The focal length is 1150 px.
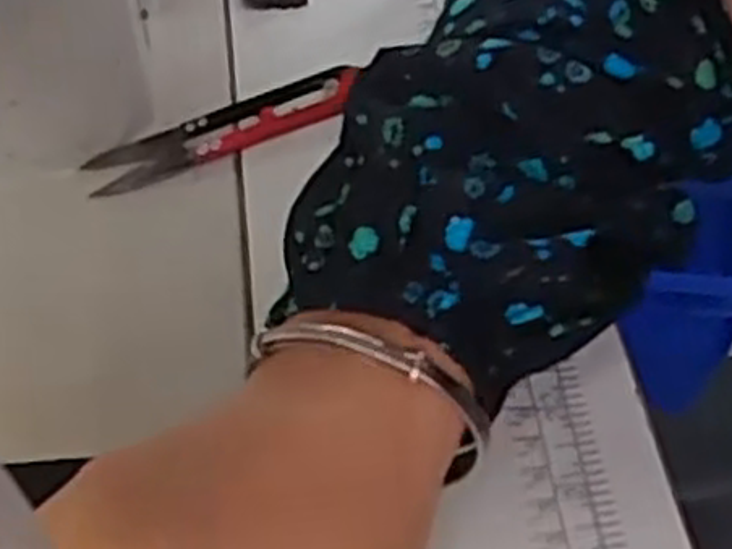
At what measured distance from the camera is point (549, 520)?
0.322 meters

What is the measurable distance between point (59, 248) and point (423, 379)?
0.162m

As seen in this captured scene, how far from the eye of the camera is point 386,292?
0.293m

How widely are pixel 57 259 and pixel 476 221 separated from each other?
161mm

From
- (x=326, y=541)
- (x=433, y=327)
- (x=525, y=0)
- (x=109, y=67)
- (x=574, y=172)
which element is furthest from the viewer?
(x=109, y=67)

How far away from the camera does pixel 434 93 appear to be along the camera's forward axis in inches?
12.80

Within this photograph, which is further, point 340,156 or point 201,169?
point 201,169

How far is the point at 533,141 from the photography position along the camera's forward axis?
32.0 centimetres

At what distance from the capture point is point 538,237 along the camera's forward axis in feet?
0.975

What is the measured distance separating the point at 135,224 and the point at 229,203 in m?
0.034

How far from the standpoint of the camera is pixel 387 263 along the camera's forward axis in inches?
11.76

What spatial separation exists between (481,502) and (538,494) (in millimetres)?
16

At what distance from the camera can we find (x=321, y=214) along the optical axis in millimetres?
322

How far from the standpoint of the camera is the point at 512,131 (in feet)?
1.046

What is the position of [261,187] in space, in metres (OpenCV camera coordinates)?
(-0.038, -0.031, 0.411)

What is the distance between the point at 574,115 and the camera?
1.069 ft

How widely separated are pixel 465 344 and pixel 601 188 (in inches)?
2.48

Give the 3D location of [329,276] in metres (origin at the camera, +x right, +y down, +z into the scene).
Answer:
(-0.010, 0.000, 0.305)

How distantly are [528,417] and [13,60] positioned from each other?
200mm

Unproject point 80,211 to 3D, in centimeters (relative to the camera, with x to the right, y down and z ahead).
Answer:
(-10.1, -2.2, 39.7)

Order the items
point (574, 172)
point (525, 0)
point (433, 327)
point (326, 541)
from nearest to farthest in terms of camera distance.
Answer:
1. point (326, 541)
2. point (433, 327)
3. point (574, 172)
4. point (525, 0)

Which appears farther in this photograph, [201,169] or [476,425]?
[201,169]

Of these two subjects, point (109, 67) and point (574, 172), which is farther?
point (109, 67)
